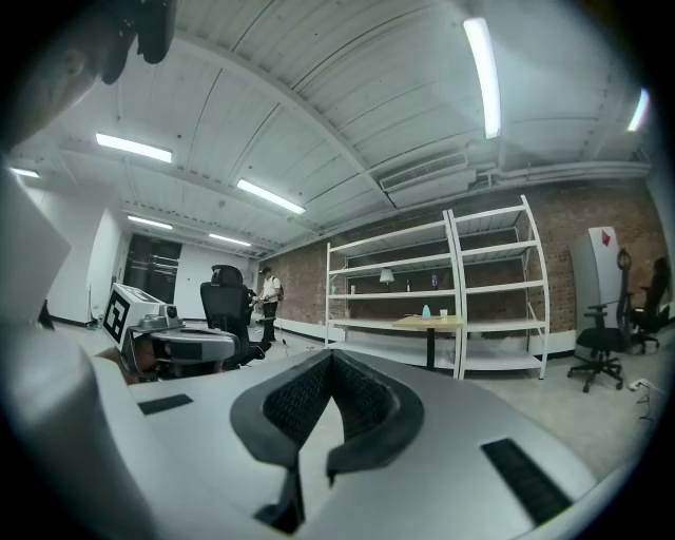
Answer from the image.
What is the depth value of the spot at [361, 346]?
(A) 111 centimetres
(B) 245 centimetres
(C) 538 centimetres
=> (B) 245 centimetres
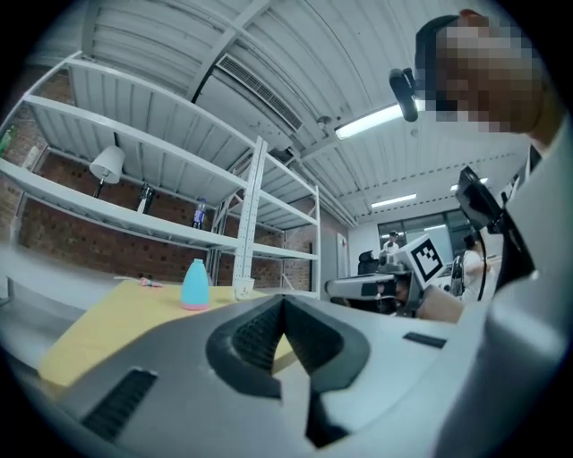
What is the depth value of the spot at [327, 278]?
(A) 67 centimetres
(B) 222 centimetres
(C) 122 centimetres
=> (B) 222 centimetres
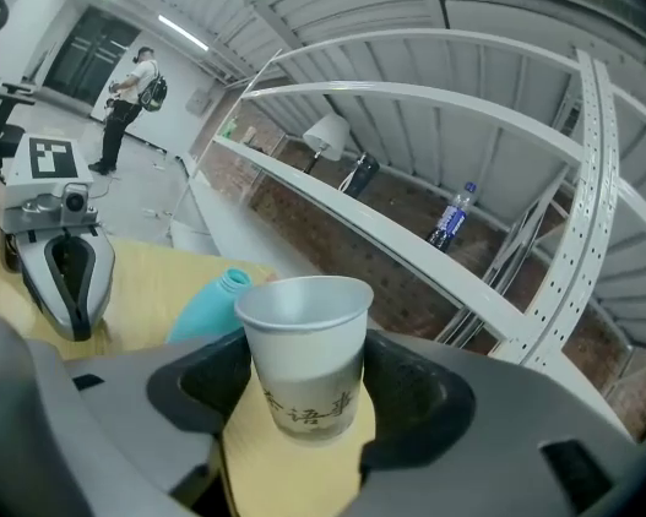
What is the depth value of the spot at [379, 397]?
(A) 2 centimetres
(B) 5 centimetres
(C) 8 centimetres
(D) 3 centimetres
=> (C) 8 centimetres
